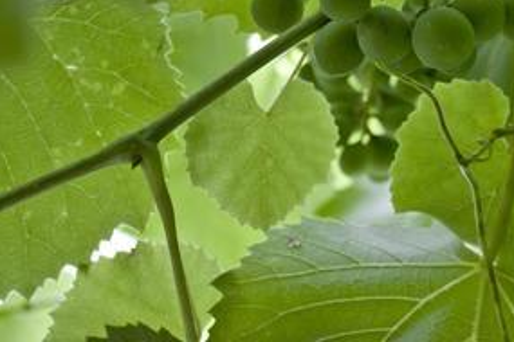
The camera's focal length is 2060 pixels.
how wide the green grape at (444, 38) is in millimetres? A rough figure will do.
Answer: ~14 millimeters
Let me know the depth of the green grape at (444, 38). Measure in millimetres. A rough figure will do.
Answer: ~447 millimeters
